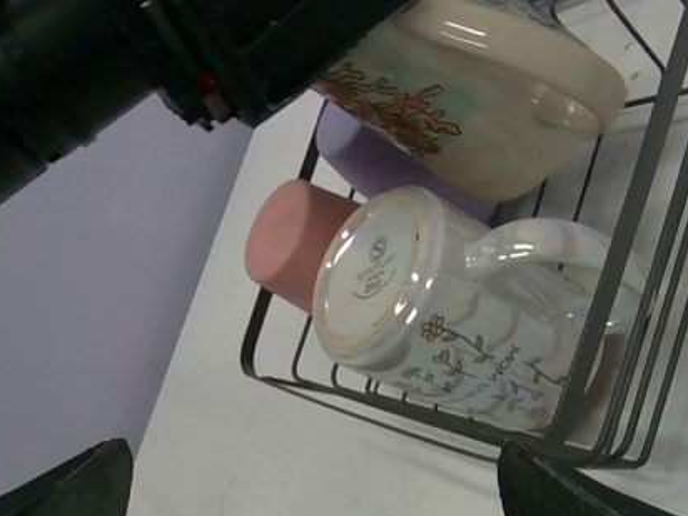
Would turning the camera left swing it toward or away from the mug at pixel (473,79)?
A: toward B: away from
B
If the lavender tumbler started tipping sideways toward the mug, which side of the lavender tumbler, right or left as the camera sees it, would need a brace?
A: right B: left
A
